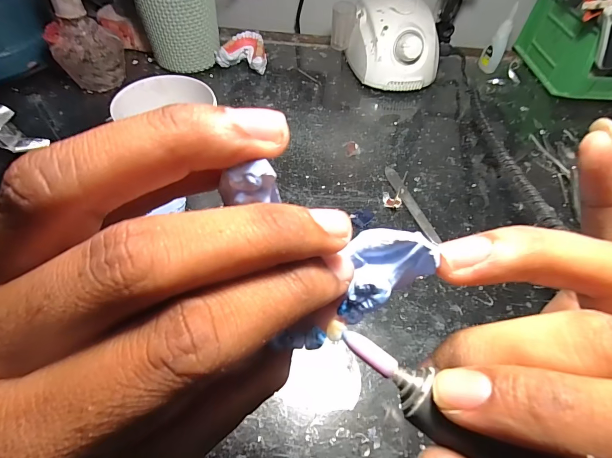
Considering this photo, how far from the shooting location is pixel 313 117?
411mm

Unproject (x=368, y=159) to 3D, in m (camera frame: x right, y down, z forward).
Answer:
(0.069, -0.077, 0.371)

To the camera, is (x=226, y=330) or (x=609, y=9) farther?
(x=609, y=9)

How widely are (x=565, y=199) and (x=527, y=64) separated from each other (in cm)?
28.6

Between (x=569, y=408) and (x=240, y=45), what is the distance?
500 millimetres

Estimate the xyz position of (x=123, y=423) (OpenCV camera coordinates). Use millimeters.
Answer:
(-34, 37, 63)

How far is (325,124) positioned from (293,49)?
0.604 feet

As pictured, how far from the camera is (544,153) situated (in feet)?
1.274

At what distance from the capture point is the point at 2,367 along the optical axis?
6.3 cm

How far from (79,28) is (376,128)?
34.7cm

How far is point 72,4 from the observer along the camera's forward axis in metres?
0.350

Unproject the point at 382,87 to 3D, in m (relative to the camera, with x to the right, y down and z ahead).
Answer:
(0.100, -0.184, 0.436)

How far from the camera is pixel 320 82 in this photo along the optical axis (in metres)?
0.455

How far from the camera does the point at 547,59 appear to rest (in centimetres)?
48.0

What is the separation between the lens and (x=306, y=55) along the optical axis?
49.8 centimetres

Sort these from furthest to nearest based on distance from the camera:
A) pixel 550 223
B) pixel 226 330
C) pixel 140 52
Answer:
pixel 140 52 > pixel 550 223 > pixel 226 330

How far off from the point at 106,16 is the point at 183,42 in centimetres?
13.9

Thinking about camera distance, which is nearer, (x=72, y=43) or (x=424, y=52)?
(x=72, y=43)

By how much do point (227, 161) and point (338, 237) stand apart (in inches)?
1.33

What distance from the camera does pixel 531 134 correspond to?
0.406 m

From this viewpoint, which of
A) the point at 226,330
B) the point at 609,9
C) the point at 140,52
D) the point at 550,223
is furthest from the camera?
the point at 140,52

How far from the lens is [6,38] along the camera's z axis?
0.387 metres

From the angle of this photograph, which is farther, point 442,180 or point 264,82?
point 264,82
